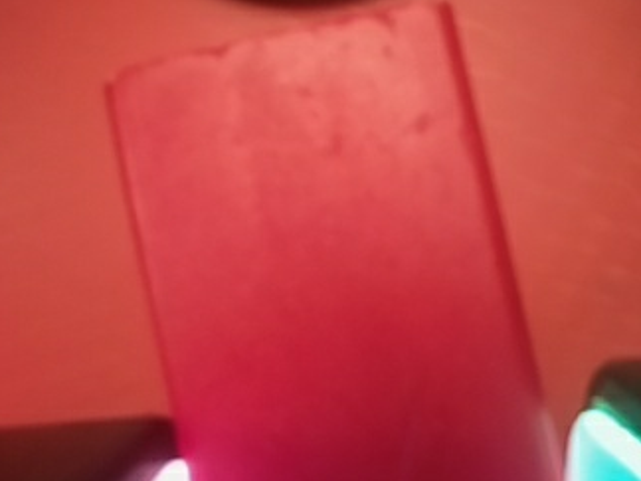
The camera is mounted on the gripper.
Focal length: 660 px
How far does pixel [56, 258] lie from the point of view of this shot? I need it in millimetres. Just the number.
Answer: 147
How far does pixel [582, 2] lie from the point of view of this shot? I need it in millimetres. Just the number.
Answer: 134
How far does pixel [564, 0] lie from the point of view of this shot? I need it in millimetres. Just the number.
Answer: 135
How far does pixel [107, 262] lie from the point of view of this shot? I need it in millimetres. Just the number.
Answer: 145
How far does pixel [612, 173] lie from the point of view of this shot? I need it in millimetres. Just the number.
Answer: 135
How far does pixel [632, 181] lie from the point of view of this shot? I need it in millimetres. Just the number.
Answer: 134
